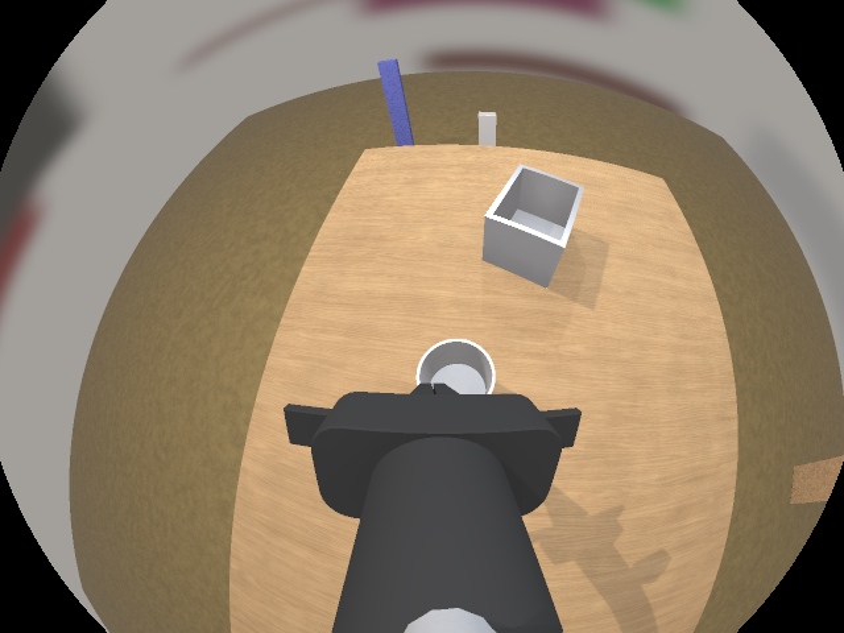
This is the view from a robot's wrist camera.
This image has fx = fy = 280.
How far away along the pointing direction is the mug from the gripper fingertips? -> 16.7 centimeters.
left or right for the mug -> Right.
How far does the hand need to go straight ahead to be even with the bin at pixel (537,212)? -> 28.4 centimeters.
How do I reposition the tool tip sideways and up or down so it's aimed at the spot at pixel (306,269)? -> 20.4 centimeters to the left and 8.1 centimeters up.
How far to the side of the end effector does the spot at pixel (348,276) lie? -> 12.2 centimeters to the left.
